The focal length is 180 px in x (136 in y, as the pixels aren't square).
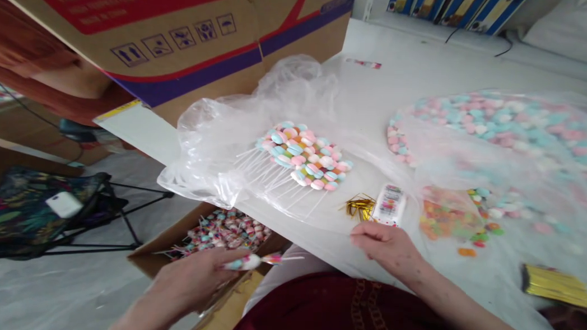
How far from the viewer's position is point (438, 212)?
317 mm

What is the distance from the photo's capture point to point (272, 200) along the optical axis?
1.231ft

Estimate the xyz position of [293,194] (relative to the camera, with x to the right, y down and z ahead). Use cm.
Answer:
(0.2, 8.3, 37.7)

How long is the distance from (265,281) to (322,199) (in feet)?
0.847

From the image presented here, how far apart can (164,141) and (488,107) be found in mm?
726

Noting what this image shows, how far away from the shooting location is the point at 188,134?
0.397 meters

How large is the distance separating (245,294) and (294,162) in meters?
0.431

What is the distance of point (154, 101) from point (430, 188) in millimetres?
551

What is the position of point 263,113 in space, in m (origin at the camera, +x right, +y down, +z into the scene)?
(-0.065, -0.156, 0.442)

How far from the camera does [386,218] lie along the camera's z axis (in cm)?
32.8

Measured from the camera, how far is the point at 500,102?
32.9 centimetres

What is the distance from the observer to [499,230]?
0.924 ft

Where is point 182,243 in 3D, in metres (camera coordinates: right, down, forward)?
(-0.393, 0.379, 0.711)

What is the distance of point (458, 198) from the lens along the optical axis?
28.1cm

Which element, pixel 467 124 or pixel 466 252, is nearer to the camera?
pixel 466 252

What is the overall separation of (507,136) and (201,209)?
91.9 centimetres

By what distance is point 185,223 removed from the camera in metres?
0.669

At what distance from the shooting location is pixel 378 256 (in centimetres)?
20.1

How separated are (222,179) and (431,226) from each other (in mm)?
409
